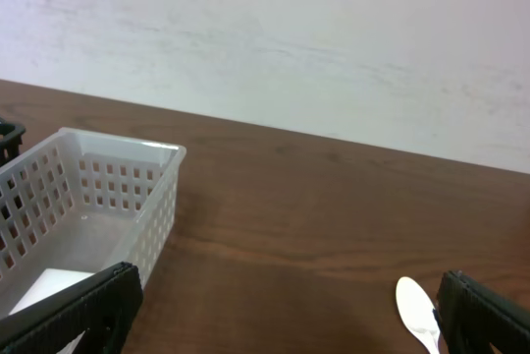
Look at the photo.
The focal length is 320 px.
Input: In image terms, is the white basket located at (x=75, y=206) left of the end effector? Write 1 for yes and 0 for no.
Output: 1
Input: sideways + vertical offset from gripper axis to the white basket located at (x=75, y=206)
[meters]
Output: Left by 0.225 meters; down by 0.098 meters.
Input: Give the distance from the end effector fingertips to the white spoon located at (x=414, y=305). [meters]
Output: Approximately 0.266 meters.
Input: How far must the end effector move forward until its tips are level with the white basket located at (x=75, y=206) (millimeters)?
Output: Approximately 217 millimeters.
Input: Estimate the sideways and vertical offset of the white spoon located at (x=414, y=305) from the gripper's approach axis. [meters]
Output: Right by 0.124 meters; down by 0.173 meters.
